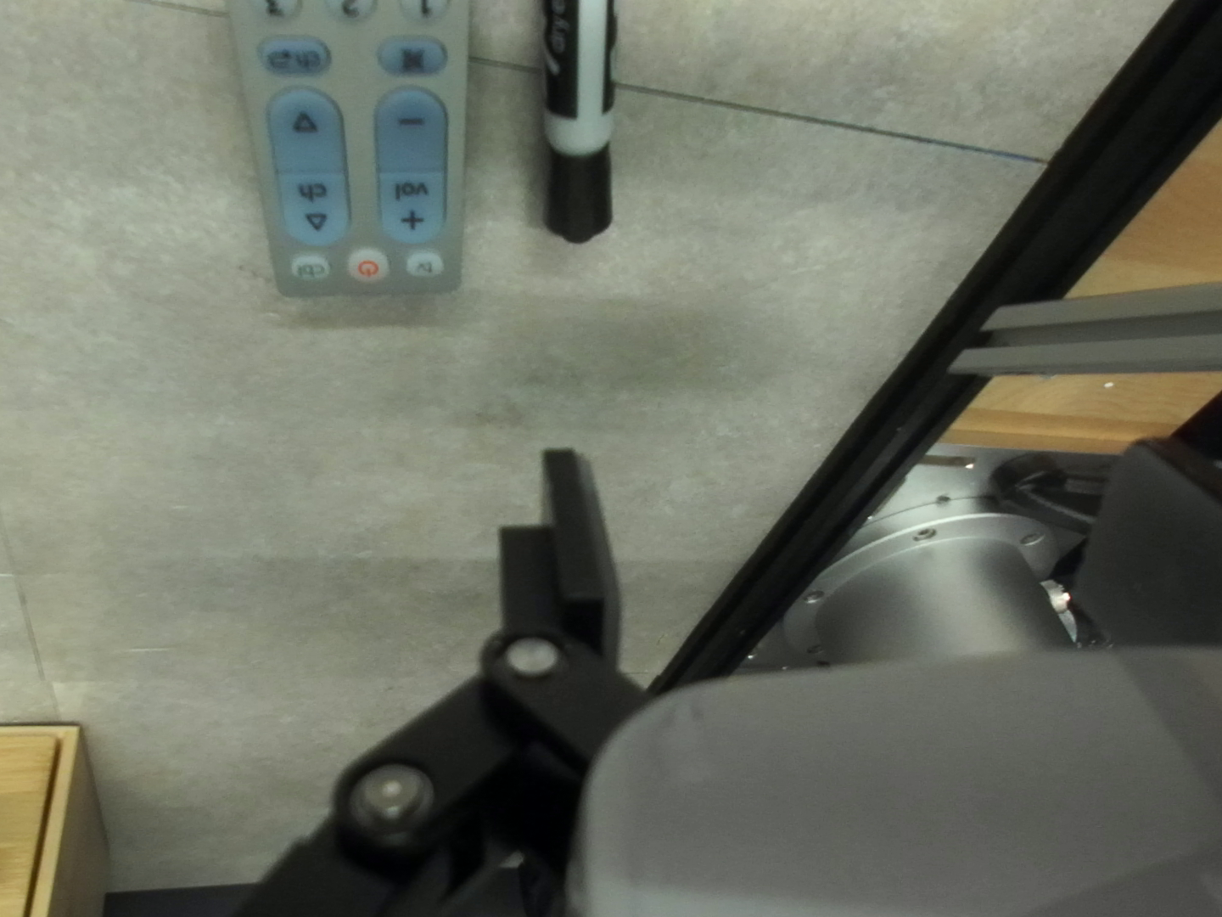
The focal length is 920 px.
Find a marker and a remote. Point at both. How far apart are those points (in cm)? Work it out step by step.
Marker: pixel (579, 192), depth ≈ 22.5 cm
Remote: pixel (352, 64), depth ≈ 18.6 cm
Offset in the image plane ≈ 5.1 cm
Depth offset = 22.5 − 18.6 = 3.9 cm
Total distance = √(offset in the image plane² + depth offset²) = √(5.1² + 3.9²) = 6.4 cm
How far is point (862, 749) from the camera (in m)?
0.075
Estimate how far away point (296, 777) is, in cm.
51.8
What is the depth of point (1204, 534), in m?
0.128
